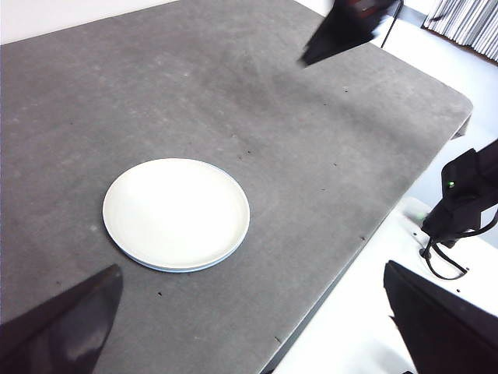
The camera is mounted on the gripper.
(1) Would the gripper still be short of the white plate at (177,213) after advancing 20 cm in the direction it points? (yes/no)
Solution: Yes
(2) In the photo, does the white plate appear to the left of the hand? (yes/no)
Solution: Yes
